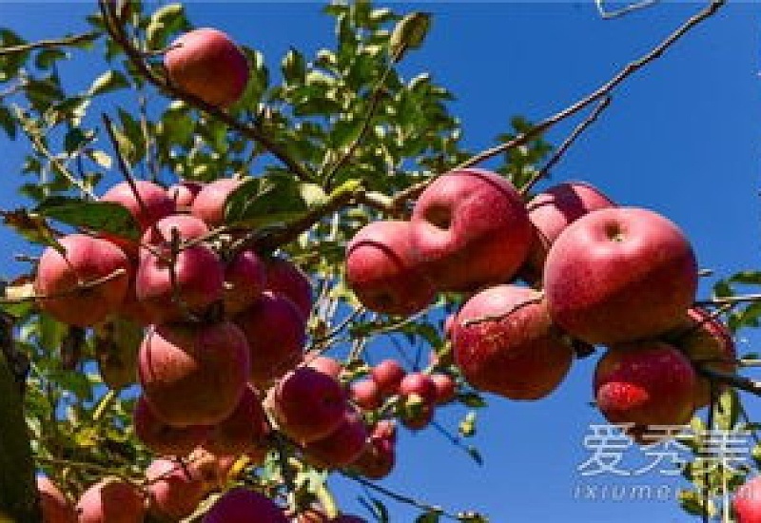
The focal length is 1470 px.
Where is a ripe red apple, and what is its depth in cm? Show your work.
Pixel: (620, 276)
Edges: (544, 289), (694, 261)
Apparent span = √((694 - 544)² + (289 - 261)²) = 153 px
Actual span ≈ 8.8 cm
Distance = focal length × actual span / apparent span = 1470 × 8.8 / 153 = 84.5 cm
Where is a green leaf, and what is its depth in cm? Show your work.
Pixel: (90, 215)
Edges: (40, 203), (139, 229)
Apparent span = √((139 - 40)² + (229 - 203)²) = 102 px
Actual span ≈ 6.5 cm
Distance = focal length × actual span / apparent span = 1470 × 6.5 / 102 = 93.7 cm
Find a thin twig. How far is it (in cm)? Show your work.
Pixel: (566, 145)
Edges: (521, 194), (610, 97)
Apparent span = √((610 - 521)² + (194 - 97)²) = 132 px
Actual span ≈ 8.0 cm
Distance = focal length × actual span / apparent span = 1470 × 8.0 / 132 = 89.1 cm
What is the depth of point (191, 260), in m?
0.923
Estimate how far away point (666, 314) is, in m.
0.834
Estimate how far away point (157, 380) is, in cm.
97.3
